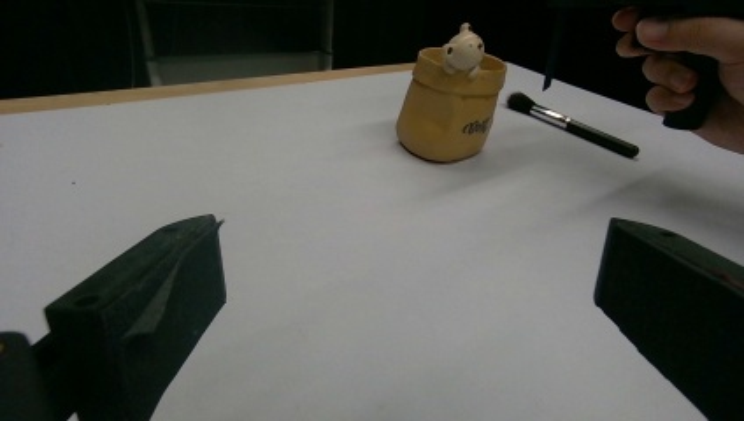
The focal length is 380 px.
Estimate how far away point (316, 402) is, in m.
0.149
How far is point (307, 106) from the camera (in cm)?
40.0
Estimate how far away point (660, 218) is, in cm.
29.1
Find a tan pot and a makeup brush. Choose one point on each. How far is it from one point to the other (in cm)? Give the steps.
Tan pot: at (444, 118), depth ≈ 30.0 cm
Makeup brush: at (520, 102), depth ≈ 44.2 cm
Offset across the image ≈ 12.7 cm
Depth offset = 44.2 − 30.0 = 14.2 cm
Distance = √(offset across the image² + depth offset²) = √(12.7² + 14.2²) = 19.1 cm
